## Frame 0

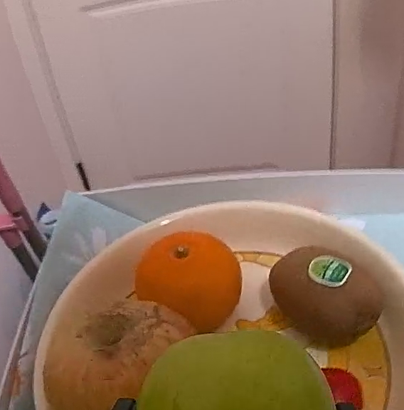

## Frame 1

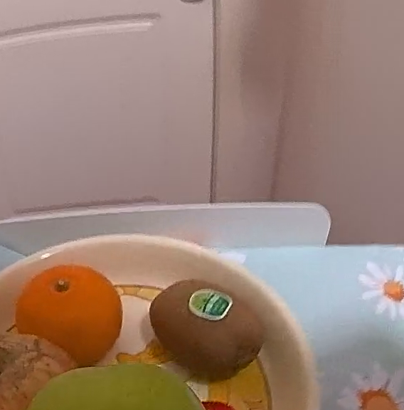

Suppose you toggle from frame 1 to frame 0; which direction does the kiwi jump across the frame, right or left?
right
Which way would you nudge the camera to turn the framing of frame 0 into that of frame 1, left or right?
right
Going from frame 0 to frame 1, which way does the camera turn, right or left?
right
